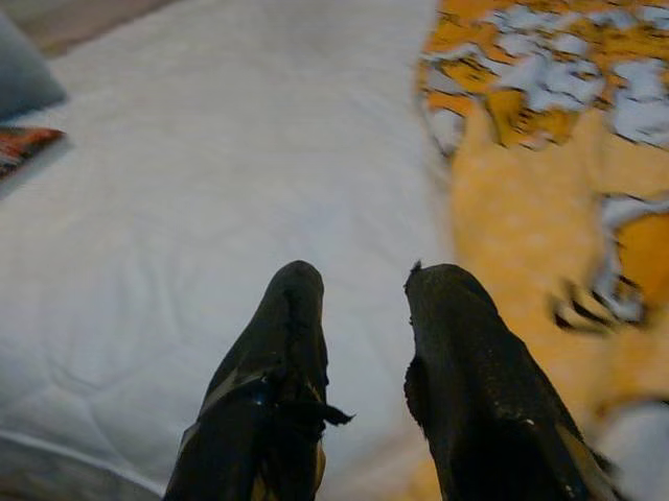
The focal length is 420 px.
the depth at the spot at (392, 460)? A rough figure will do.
0.29 metres
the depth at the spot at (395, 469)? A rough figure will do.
0.29 metres
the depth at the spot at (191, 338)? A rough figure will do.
0.33 metres
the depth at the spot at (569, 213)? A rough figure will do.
0.33 metres
